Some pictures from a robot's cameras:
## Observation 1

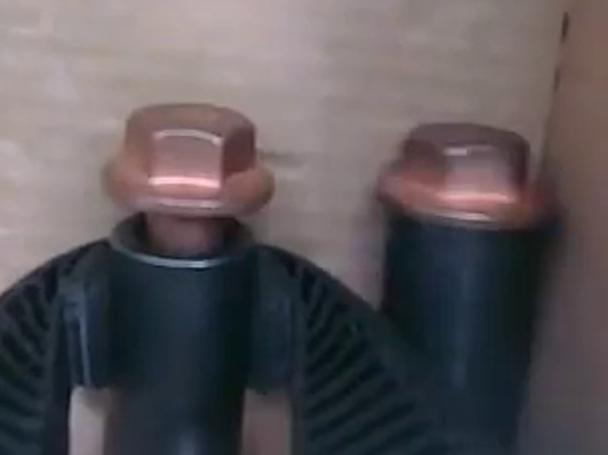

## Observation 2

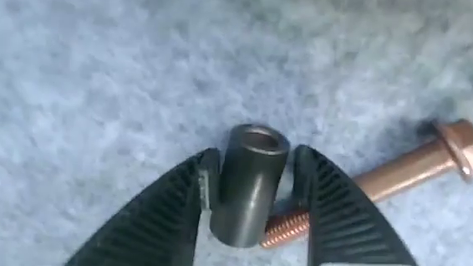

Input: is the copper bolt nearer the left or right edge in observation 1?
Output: right
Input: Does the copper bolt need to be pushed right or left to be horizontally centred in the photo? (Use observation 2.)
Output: left
